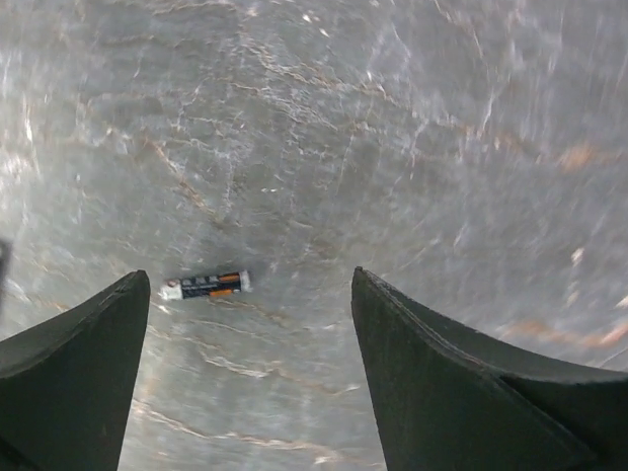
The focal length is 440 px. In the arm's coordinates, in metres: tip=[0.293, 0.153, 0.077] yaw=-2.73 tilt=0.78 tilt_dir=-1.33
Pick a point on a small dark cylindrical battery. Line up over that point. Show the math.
Small dark cylindrical battery: at (212, 286)
Where the gripper would land: (228, 248)
Error right in the image ~ -0.009 m
Error up in the image ~ -0.018 m
Image right, in the arm's axes = (cos(yaw), sin(yaw)) = (cos(-2.73), sin(-2.73)) = (-0.916, -0.400)
Image up, in the arm's axes = (-sin(yaw), cos(yaw)) = (0.400, -0.916)
Move = error right * image right + error up * image up = -0.009 * (-0.916, -0.400) + (-0.018) * (0.400, -0.916) = (0.001, 0.020) m
New position = tip + move = (0.293, 0.153) + (0.001, 0.020) = (0.294, 0.173) m
Distance to move = sqrt(0.001**2 + 0.020**2) = 0.02002 m
Lined up already (within 0.02 m)? 0.02002 >= 0.02, so no
